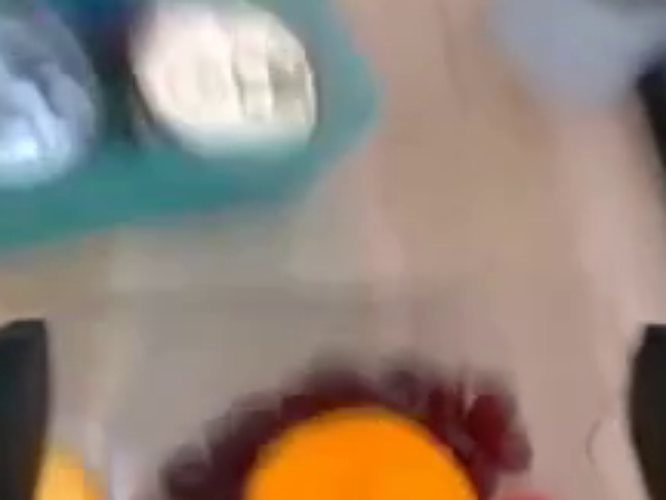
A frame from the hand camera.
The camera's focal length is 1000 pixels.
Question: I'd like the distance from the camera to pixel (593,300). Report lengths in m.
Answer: 0.482 meters

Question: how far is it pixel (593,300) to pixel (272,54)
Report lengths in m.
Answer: 0.190 meters

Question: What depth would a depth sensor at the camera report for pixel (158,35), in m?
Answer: 0.414 meters

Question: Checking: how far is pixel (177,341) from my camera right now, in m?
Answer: 0.400 meters

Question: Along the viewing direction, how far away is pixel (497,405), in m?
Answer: 0.366 meters

